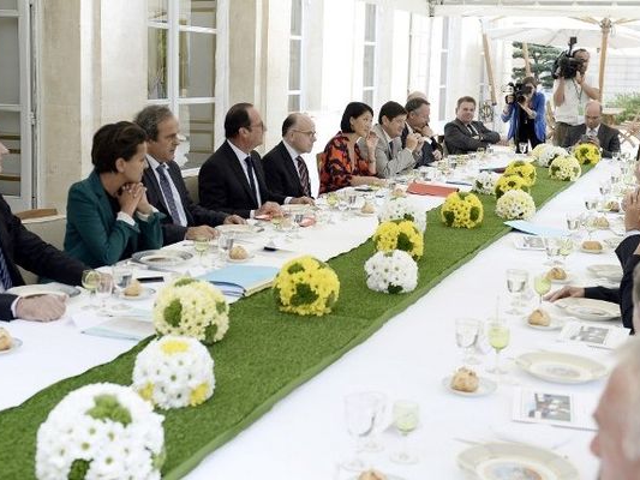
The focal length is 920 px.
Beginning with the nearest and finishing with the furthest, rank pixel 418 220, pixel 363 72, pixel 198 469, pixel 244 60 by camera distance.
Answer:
pixel 198 469
pixel 418 220
pixel 244 60
pixel 363 72

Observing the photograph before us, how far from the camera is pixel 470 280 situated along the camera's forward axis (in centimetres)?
367

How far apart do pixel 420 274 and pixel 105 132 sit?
1.50 metres

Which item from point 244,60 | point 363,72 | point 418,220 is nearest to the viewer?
point 418,220

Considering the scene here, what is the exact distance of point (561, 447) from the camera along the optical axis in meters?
2.01

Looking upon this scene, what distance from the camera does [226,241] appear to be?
3.79 meters

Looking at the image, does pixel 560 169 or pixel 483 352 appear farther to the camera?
pixel 560 169

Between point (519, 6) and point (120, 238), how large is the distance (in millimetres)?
8995

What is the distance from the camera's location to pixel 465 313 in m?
3.15

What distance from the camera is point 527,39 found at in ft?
44.6

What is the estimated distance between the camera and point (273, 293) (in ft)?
9.90

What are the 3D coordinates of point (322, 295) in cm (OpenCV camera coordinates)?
(1, 18, 290)

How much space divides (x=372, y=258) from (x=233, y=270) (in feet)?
1.76

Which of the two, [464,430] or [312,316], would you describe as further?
[312,316]

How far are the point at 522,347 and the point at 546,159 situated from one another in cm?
536

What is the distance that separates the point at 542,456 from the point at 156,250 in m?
2.41

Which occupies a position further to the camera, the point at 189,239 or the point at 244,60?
the point at 244,60

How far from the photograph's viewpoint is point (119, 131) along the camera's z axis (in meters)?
3.95

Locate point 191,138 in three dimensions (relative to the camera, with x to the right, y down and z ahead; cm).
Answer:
(-119, -94, 853)

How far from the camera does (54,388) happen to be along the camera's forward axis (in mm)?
2217

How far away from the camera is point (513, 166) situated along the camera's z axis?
626 cm

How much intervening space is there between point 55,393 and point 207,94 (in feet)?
21.8

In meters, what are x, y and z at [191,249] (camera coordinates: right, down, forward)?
(-0.56, 0.04, 4.00)
